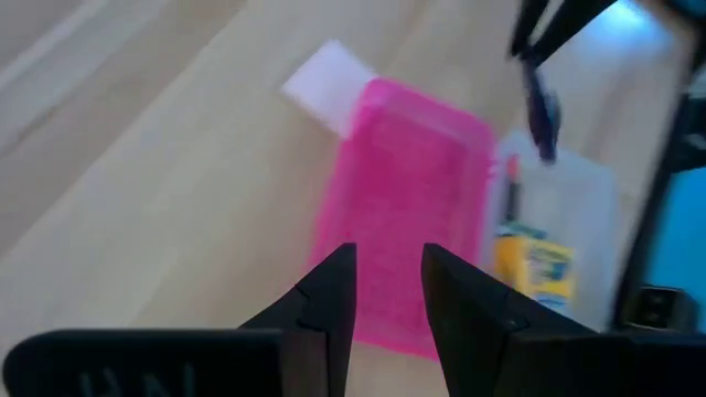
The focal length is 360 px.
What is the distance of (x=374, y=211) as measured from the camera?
0.315 metres

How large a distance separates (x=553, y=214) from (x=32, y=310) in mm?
451

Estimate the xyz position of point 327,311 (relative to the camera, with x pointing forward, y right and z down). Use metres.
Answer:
(0.066, -0.005, 0.020)

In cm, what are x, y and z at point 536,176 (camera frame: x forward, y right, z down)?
(37.6, 19.1, -2.6)

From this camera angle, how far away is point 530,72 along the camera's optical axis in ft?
0.679

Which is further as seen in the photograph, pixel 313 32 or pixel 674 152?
pixel 674 152

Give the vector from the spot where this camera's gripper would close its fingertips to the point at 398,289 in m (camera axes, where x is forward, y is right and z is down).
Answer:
(0.198, 0.027, 0.056)

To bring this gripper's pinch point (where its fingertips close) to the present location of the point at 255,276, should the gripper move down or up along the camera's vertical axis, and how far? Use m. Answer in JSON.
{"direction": "down", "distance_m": 0.040}

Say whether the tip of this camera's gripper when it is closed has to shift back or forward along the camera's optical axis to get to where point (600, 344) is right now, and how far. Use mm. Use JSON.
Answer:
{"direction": "back", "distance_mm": 71}

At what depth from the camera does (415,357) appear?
30.3 cm

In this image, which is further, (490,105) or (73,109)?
(490,105)

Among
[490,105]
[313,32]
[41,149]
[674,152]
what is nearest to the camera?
[41,149]

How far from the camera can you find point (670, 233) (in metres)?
0.406

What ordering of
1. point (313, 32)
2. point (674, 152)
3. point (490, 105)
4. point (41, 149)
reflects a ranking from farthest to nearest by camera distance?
point (674, 152) > point (490, 105) > point (313, 32) > point (41, 149)

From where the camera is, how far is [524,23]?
0.659 feet

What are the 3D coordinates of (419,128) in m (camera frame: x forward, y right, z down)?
(0.345, 0.061, -0.071)

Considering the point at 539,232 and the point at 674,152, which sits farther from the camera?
the point at 674,152

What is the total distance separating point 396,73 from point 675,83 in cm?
40.2

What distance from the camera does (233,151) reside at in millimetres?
299

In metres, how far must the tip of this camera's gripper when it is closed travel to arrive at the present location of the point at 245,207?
0.209

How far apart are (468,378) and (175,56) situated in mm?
332

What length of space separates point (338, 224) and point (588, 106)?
1.113 ft

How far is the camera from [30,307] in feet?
0.791

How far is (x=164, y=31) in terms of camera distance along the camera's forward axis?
1.001ft

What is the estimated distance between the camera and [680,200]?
421mm

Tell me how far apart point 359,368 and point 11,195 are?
0.941 feet

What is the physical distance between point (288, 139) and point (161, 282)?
0.152 meters
